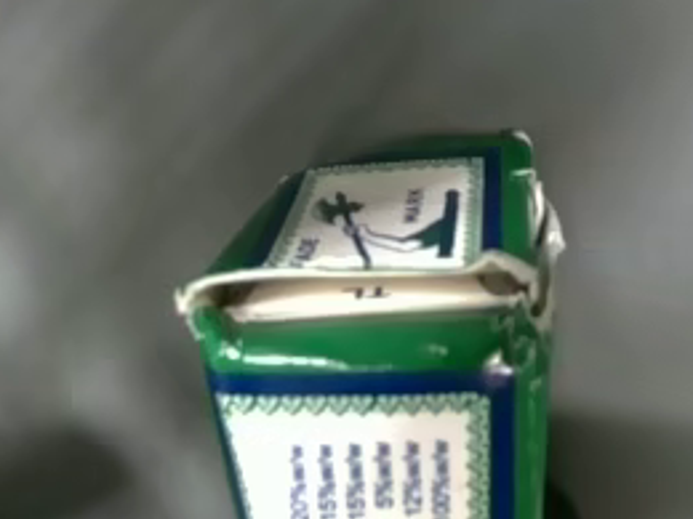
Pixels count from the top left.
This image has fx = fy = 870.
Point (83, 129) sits 9.4 cm from the camera.
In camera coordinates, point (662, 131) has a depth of 7.8 cm.
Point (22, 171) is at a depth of 9.8 cm.
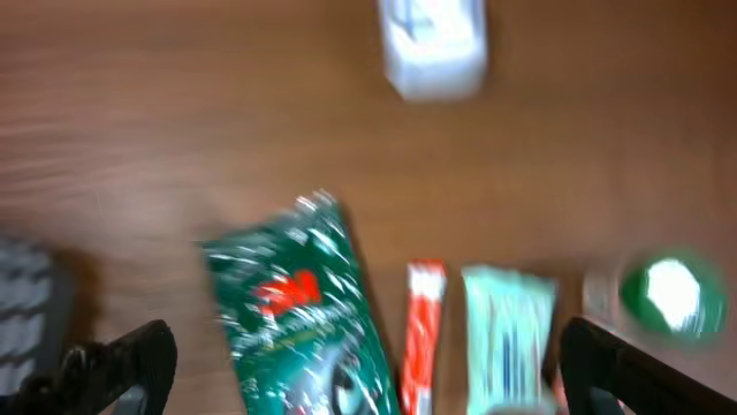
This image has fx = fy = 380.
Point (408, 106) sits 42.9 cm from the camera.
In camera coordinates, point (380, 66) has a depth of 44.4 cm.
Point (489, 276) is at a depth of 37.3 cm.
